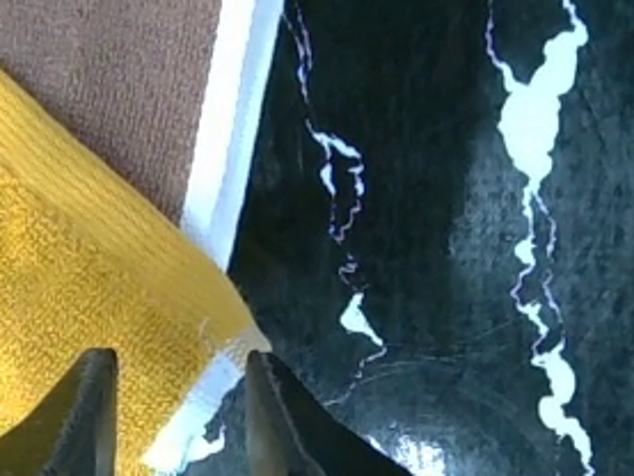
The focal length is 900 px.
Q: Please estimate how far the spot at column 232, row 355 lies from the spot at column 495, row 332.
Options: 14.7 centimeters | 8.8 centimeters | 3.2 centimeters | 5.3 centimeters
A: 5.3 centimeters
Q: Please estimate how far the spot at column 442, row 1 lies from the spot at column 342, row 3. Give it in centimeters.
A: 1.8 centimeters
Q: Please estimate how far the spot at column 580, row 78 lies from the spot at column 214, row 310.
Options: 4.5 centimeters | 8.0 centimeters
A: 8.0 centimeters
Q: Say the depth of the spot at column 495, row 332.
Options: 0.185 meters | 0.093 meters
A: 0.185 meters
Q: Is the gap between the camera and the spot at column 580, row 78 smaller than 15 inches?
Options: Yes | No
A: Yes
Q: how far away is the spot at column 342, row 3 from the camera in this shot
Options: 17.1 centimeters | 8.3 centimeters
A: 17.1 centimeters
